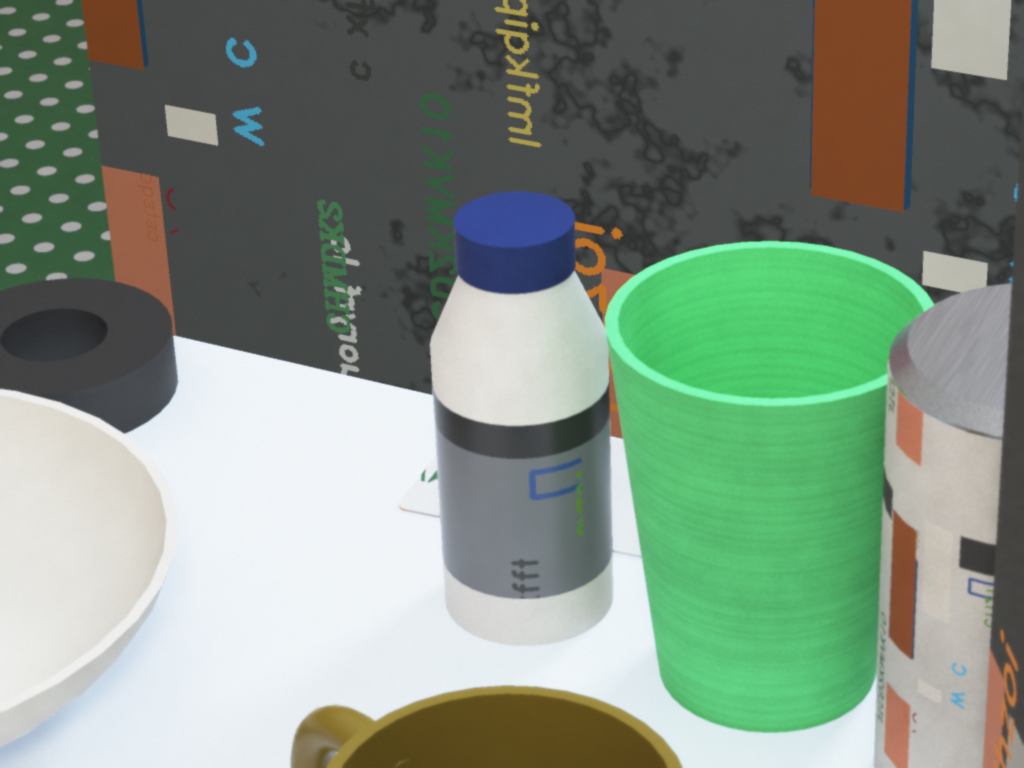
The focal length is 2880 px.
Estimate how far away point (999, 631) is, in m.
0.60
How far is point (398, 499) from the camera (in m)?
0.81
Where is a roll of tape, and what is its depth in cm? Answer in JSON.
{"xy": [89, 348], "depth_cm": 88.0}
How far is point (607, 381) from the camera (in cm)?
72.9
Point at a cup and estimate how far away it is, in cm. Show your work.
Pixel: (760, 472)
Endpoints: (706, 719), (780, 242)
Size in pixels = √((780 − 706)² + (719 − 242)²) = 483 px
True size ≈ 12.0 cm
Depth = focal length × true size / size in pixels = 2880 × 12.0 / 483 = 71.6 cm
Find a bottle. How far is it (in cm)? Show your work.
Pixel: (522, 428)
Endpoints: (511, 192), (533, 645)
Size in pixels = √((533 − 511)² + (645 − 192)²) = 454 px
True size ≈ 12.0 cm
Depth = focal length × true size / size in pixels = 2880 × 12.0 / 454 = 76.1 cm
